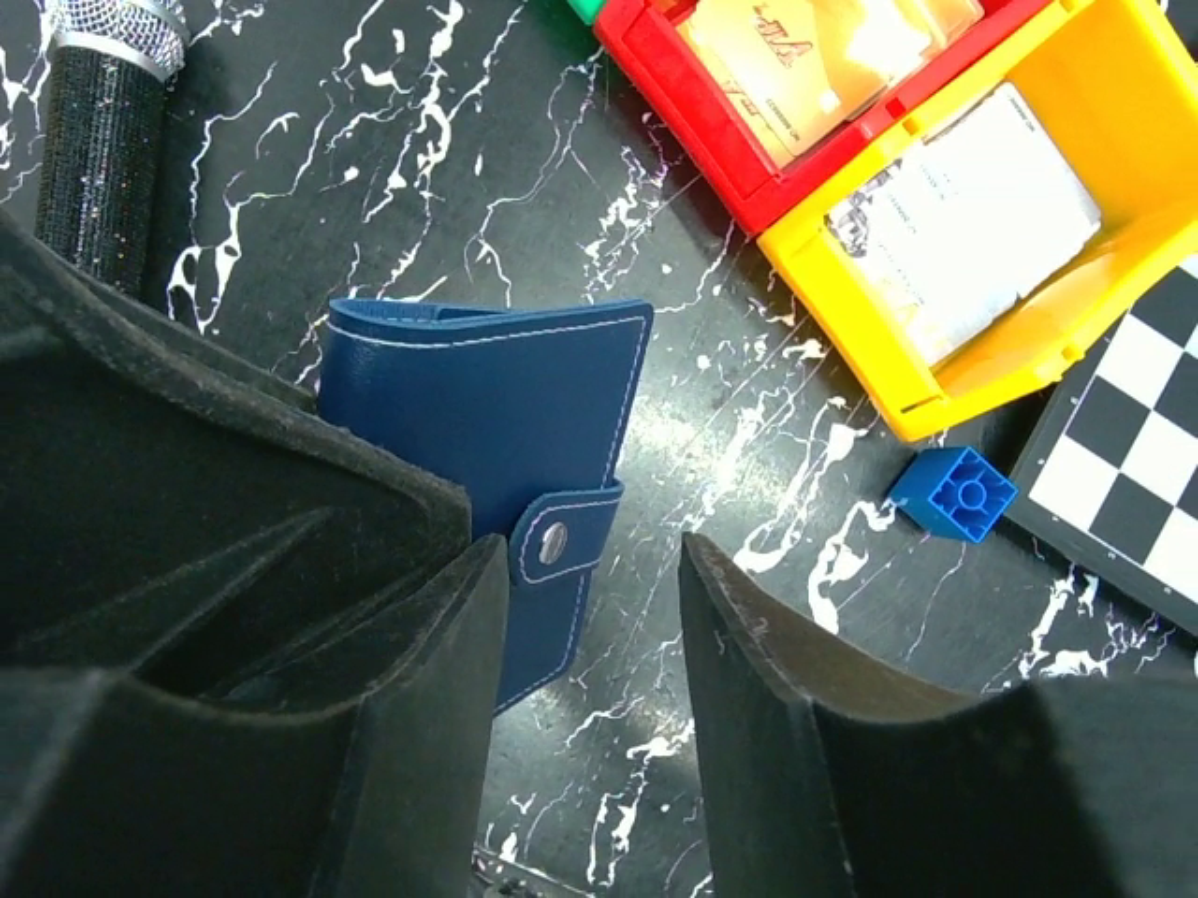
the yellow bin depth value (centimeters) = 33.2
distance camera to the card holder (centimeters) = 13.3
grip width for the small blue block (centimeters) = 4.5
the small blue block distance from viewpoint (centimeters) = 33.5
